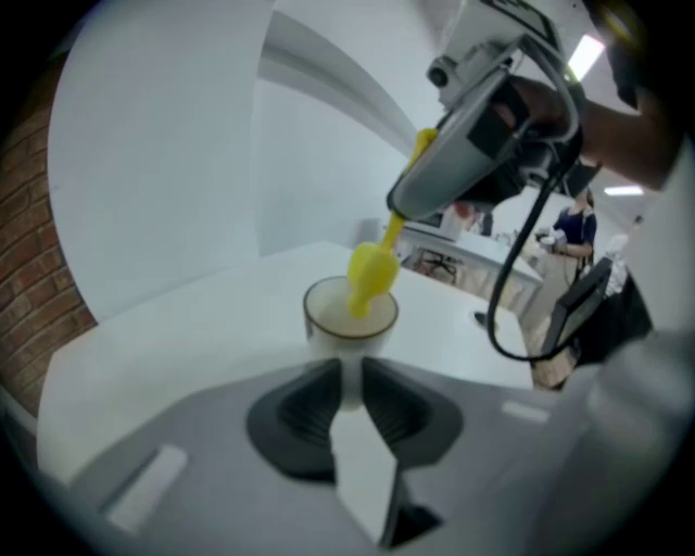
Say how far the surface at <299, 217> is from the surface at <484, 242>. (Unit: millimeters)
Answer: 1279
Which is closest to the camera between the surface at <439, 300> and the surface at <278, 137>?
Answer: surface at <439, 300>
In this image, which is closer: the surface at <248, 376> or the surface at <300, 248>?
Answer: surface at <248, 376>
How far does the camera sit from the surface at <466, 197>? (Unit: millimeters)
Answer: 90
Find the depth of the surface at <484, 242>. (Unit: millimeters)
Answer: 1004
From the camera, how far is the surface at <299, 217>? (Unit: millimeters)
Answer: 640
